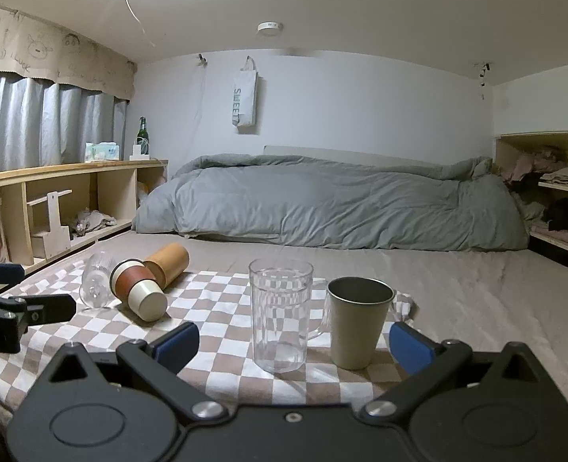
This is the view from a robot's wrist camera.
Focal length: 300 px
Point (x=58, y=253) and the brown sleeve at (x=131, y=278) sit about 59.0 cm from each other.
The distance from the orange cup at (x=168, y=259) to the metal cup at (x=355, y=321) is 40.0 cm.
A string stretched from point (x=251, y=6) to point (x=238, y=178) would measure 79.3 cm.
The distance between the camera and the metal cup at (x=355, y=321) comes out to 31.5 cm.
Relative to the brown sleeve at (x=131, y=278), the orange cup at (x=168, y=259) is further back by 12.2 cm.
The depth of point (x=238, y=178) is 134.1 cm.
